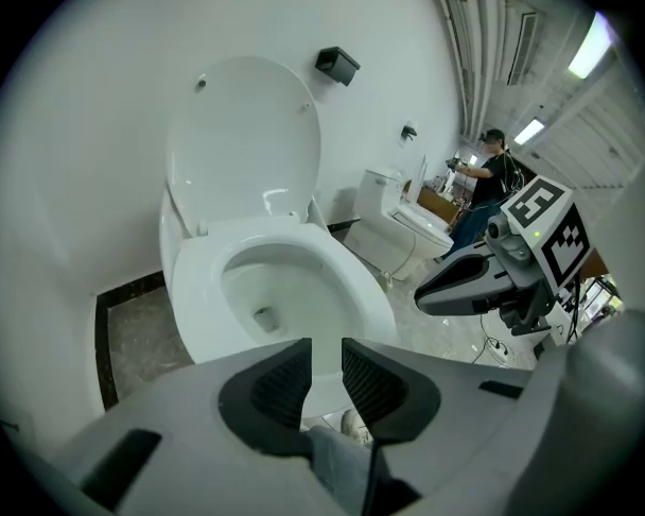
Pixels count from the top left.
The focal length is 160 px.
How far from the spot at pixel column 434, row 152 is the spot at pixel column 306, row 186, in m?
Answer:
Close to 3.023 meters.
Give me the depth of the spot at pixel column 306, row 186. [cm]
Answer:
It's 44.2 centimeters away.
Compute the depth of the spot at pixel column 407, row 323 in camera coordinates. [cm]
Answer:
Depth: 85.2 centimeters.
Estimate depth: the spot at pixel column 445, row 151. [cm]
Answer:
It's roughly 254.1 centimeters from the lens.
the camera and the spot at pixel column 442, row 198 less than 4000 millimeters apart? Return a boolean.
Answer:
True
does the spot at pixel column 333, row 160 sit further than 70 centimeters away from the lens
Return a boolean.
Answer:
True
